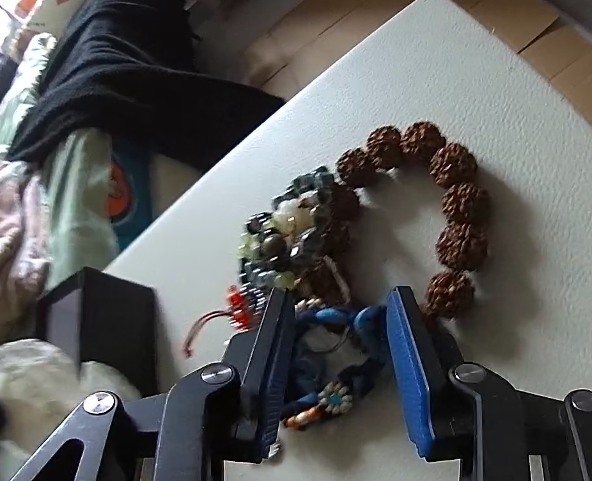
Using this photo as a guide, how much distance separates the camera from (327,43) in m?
0.915

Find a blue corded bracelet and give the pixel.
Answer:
(337,351)

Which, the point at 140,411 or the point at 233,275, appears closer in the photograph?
the point at 140,411

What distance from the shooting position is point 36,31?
3.922 ft

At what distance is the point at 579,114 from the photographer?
0.395ft

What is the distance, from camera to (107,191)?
0.545 m

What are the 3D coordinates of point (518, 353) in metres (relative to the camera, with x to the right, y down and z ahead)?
(0.076, 0.042, 0.119)

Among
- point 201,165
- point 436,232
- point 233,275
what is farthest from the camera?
point 201,165

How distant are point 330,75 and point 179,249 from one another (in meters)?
0.148

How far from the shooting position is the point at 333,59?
2.887ft

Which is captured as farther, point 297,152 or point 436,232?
point 297,152

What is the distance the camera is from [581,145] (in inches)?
4.65

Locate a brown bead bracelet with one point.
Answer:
(449, 207)

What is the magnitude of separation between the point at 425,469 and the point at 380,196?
119 mm

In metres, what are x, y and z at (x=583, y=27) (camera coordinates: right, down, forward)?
(0.522, -0.382, 0.499)

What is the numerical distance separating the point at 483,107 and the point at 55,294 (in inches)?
12.10

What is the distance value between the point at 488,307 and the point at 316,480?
0.106m

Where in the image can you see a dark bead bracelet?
(286,233)

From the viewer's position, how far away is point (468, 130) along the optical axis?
0.153 metres

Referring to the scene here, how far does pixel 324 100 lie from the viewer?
21.4 centimetres
